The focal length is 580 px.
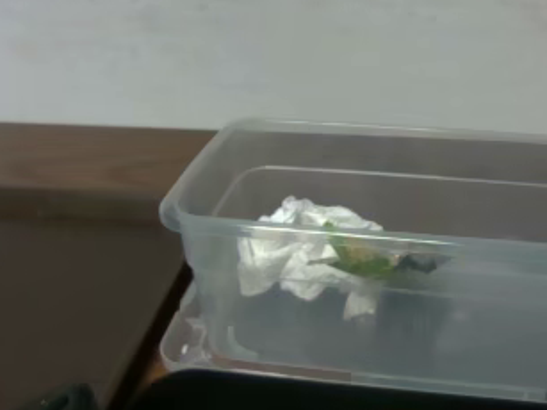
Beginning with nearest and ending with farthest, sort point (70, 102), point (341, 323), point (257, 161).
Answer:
point (341, 323) < point (257, 161) < point (70, 102)

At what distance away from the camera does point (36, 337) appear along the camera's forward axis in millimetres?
364

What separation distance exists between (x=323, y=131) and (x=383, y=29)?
224 mm

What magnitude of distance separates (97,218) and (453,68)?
1.153ft

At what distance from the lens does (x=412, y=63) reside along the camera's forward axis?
557 mm

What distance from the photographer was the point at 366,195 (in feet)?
1.261

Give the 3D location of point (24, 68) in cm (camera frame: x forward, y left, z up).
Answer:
(63.8, 24.7, 13.8)

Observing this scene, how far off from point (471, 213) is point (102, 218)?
11.22 inches

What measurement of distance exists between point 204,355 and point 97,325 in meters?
0.075

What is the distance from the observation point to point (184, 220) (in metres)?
0.279

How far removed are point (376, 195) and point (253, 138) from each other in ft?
0.291

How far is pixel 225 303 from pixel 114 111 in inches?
15.23

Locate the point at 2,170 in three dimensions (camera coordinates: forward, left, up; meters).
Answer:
(0.570, 0.240, 0.031)

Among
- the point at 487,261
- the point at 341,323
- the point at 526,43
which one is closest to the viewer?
the point at 487,261

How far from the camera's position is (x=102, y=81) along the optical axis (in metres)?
0.630

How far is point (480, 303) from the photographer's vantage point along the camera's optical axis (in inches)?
10.64

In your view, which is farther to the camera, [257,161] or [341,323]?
[257,161]

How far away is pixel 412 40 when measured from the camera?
54.7cm

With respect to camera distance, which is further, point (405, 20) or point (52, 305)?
point (405, 20)

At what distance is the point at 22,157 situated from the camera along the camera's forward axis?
59.2cm

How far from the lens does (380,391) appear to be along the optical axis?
0.257m

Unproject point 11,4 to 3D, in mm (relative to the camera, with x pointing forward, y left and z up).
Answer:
(607, 246, 192)
